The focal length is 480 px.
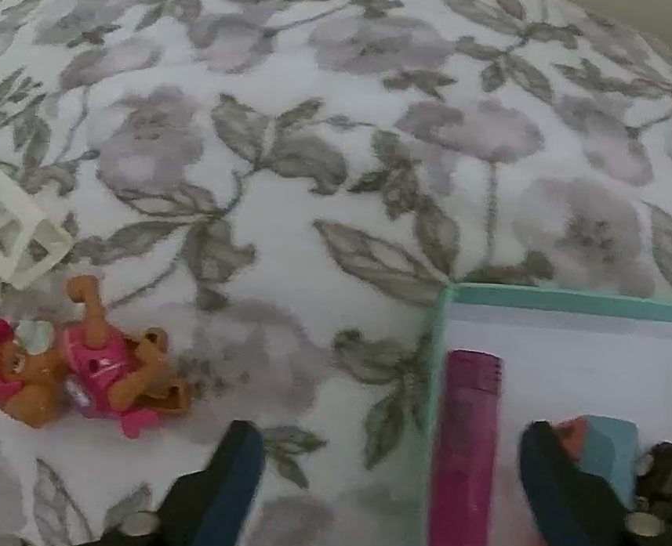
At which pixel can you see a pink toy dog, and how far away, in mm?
(84,363), 150 mm

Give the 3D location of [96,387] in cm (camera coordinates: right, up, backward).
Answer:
(-8.4, -3.8, -14.9)

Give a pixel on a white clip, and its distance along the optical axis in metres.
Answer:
(4, 233), 0.192 metres

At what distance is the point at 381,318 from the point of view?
0.596 ft

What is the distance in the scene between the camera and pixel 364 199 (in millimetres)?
202

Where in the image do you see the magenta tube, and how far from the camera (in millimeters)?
(462, 457), 149 millimeters

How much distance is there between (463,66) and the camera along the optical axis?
24.0 centimetres

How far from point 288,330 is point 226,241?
46 mm

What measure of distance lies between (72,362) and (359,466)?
4.27 inches

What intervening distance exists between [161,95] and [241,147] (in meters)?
0.063

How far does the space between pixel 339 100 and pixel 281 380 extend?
0.449ft

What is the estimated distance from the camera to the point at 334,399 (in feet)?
0.556

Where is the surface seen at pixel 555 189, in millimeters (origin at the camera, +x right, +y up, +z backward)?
(99, 39, -201)

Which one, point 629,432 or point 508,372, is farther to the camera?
point 508,372

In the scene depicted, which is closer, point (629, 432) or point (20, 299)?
point (629, 432)

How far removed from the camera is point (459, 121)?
0.731 feet

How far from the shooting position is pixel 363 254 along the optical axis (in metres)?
0.192

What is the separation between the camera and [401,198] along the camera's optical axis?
201mm

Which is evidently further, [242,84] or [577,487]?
[242,84]

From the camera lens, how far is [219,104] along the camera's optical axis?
8.90 inches
